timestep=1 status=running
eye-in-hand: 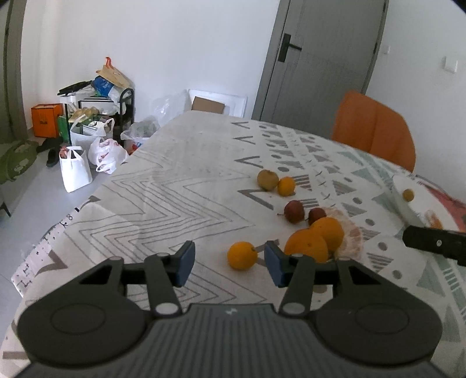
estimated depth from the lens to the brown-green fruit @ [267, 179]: 275 mm.
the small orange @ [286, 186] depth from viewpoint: 275 mm.
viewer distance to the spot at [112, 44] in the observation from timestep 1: 1281 mm.
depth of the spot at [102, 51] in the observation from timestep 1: 1309 mm.
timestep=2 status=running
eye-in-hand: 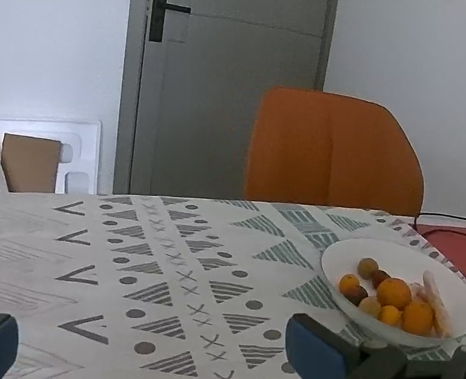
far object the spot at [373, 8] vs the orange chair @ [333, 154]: The spot at [373, 8].
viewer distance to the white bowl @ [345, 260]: 548 mm.
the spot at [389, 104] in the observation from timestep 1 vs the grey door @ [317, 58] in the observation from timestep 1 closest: The spot at [389, 104] in the observation from timestep 1.
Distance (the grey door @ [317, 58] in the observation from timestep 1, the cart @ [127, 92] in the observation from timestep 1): 1516 mm.
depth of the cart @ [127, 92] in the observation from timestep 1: 1443 mm.
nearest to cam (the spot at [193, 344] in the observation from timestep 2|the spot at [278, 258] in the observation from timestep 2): The spot at [193, 344] in the observation from timestep 2.
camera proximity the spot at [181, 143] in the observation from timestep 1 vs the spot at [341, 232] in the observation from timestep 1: The spot at [341, 232] in the observation from timestep 1.
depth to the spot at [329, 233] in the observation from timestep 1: 200 mm.
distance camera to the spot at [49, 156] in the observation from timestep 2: 1712 mm.
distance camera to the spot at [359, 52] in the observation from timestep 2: 1740 mm.
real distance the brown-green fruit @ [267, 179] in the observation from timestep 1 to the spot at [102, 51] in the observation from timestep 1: 1965 mm.
